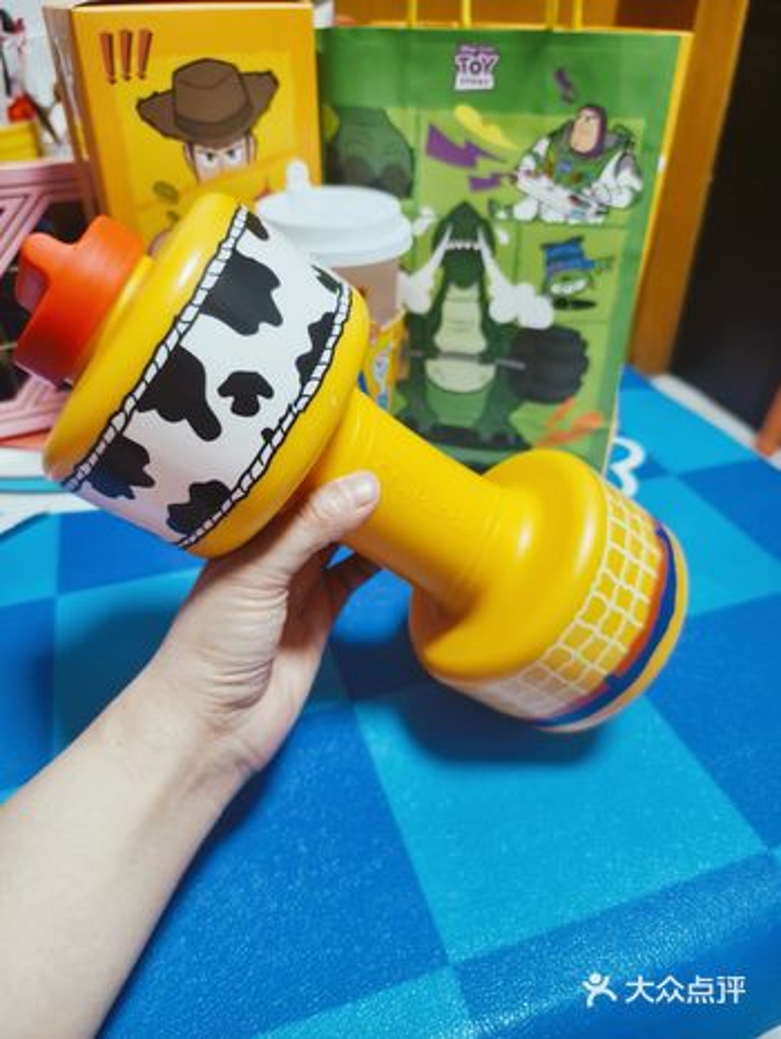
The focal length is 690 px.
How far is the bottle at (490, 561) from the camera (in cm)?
26.9
